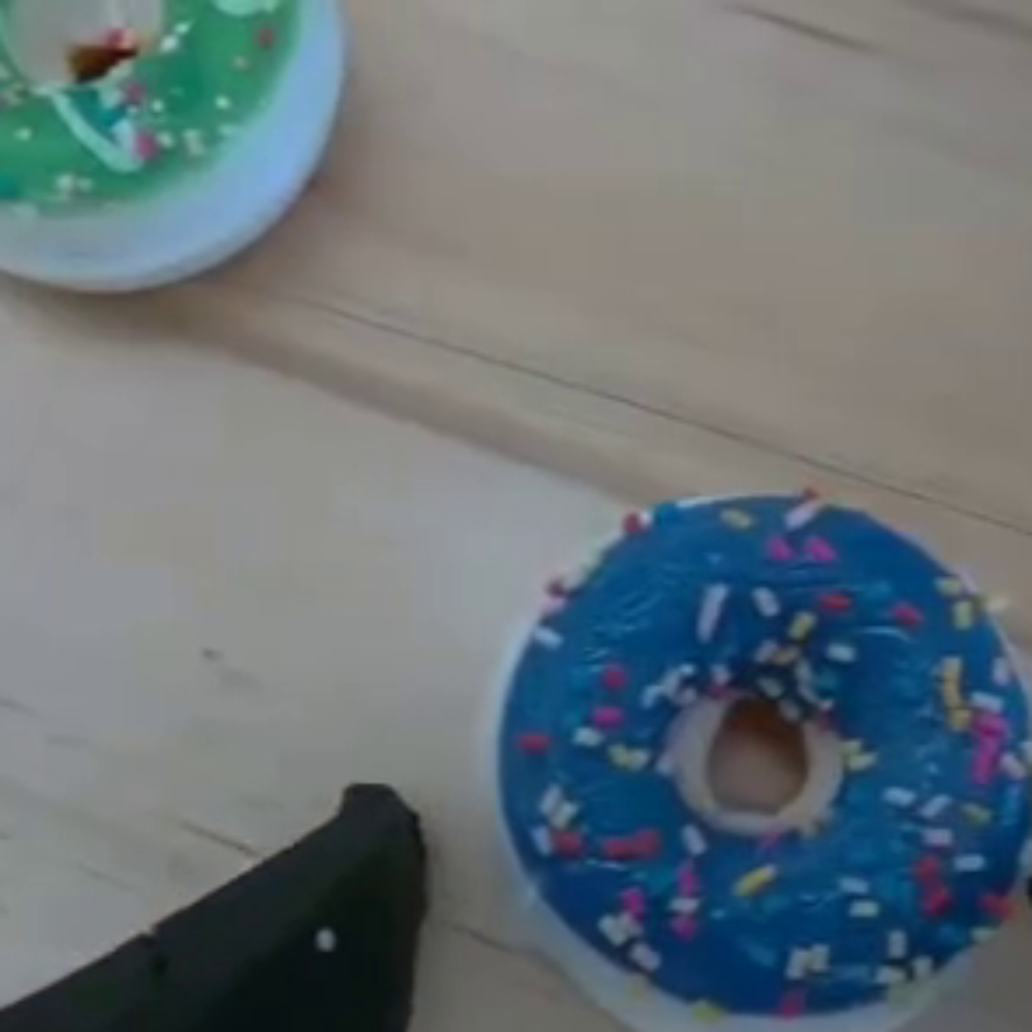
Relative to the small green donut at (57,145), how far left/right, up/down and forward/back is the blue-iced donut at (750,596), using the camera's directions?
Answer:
right by 6.1 cm, down by 4.1 cm and back by 1.4 cm
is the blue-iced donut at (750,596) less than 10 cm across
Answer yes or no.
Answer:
yes
